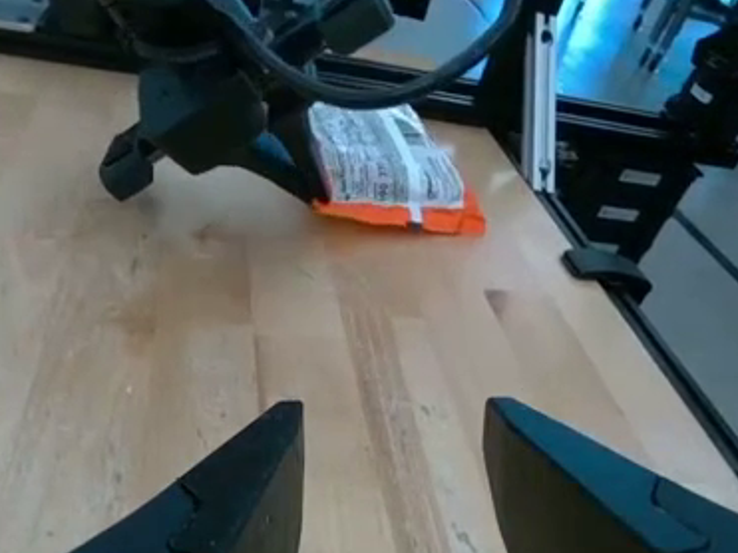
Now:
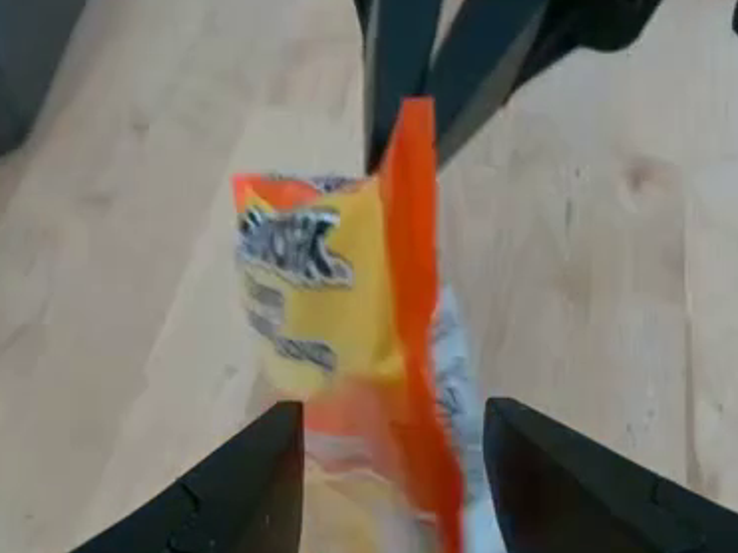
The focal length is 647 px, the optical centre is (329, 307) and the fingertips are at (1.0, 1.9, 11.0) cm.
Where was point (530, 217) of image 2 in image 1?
[93, 274]
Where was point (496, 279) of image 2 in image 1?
[51, 327]
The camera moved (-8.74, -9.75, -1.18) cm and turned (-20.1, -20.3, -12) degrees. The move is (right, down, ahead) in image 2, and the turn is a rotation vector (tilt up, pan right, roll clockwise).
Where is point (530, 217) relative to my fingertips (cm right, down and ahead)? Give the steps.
Same point in image 1: (93, 274)
Lens distortion: small
Without the rotation = (93, 274) rotated by (20.1, 20.3, 12) degrees = (359, 14)
Disparity in y = 14 - 217 = -203 px
Pixels from centre = 14 - 307 = -293 px
Depth = (focal length * move down - pixels from centre * move ahead) / disparity = (647 * (-9.75) - (-293) * (-1.18)) / (-203) = (-6308.25 - 345.74) / (-203) = -6653.99 / (-203) = 32.8 cm
Right of the camera = (x - centre x) * depth / focal length = (530 - 329) * 32.8 / 647 = 10.2 cm
Down from the camera = (y - centre y) * depth / focal length = (217 - 307) * 32.8 / 647 = -4.6 cm
Offset = (right, down, depth) - fingertips = (10.2, -4.6, 32.8) - (1.0, 1.9, 11.0) = (9.2, -6.5, 21.8) cm
Between the fingers? no
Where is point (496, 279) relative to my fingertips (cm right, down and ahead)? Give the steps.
Same point in image 1: (51, 327)
Lens distortion: small
Without the rotation = (51, 327) rotated by (20.1, 20.3, 12) degrees = (313, 65)
Disparity in y = 65 - 279 = -214 px
Pixels from centre = 65 - 307 = -242 px
Depth = (focal length * move down - pixels from centre * move ahead) / disparity = (647 * (-9.75) - (-242) * (-1.18)) / (-214) = (-6308.25 - 285.56) / (-214) = -6593.81 / (-214) = 30.8 cm
Right of the camera = (x - centre x) * depth / focal length = (496 - 329) * 30.8 / 647 = 7.9 cm
Down from the camera = (y - centre y) * depth / focal length = (279 - 307) * 30.8 / 647 = -1.3 cm
Offset = (right, down, depth) - fingertips = (7.9, -1.3, 30.8) - (1.0, 1.9, 11.0) = (6.9, -3.2, 19.8) cm
Between the fingers? no
